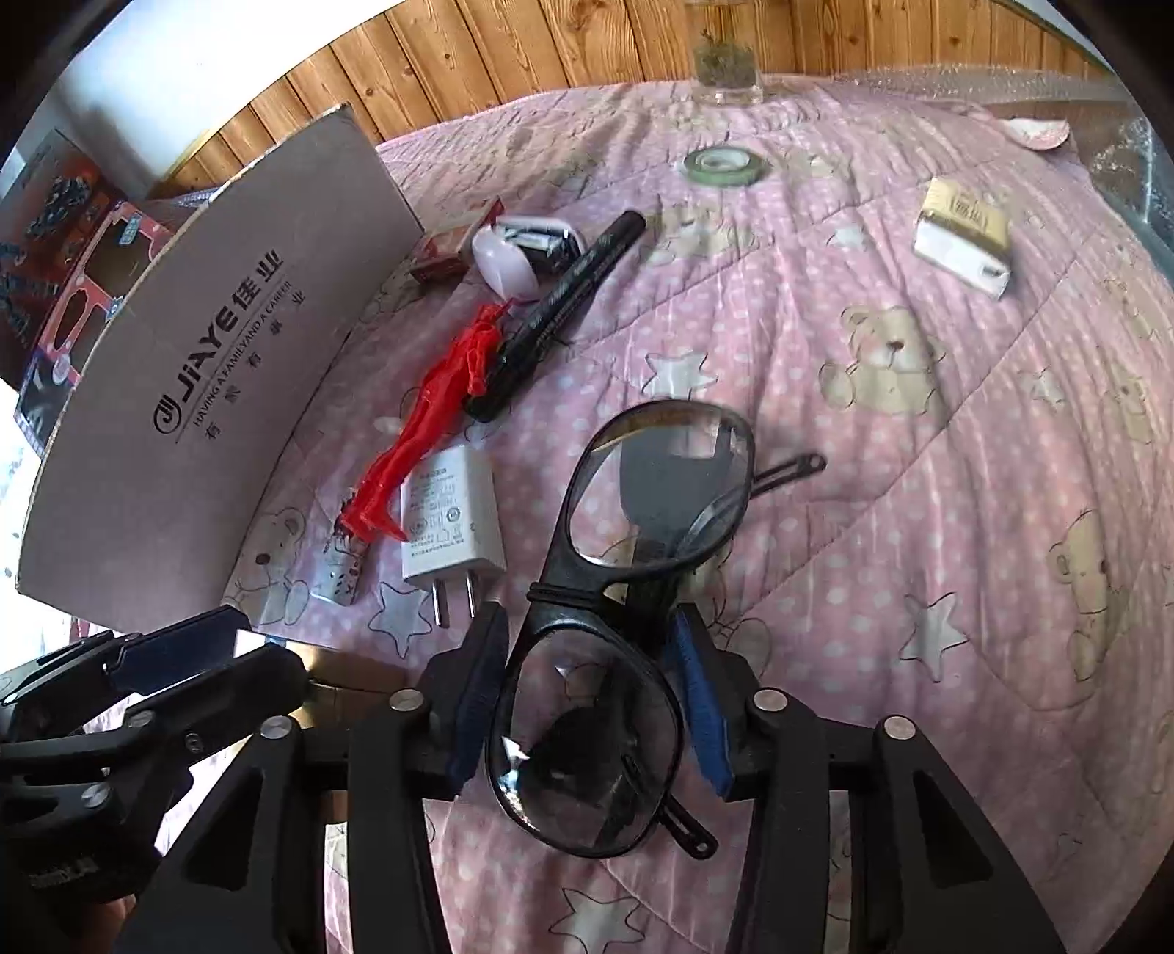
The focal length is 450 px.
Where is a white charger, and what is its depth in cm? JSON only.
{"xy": [450, 525], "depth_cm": 13.6}
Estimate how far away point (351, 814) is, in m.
0.048
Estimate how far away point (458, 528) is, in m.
0.135
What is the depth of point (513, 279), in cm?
18.6
